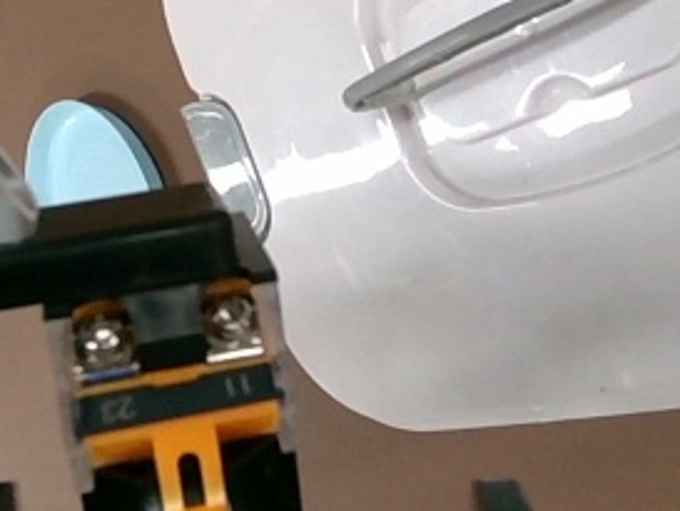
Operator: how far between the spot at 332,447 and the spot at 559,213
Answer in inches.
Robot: 15.3
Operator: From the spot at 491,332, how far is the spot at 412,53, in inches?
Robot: 4.2
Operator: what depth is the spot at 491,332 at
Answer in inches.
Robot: 13.2
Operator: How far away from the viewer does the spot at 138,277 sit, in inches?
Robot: 5.6
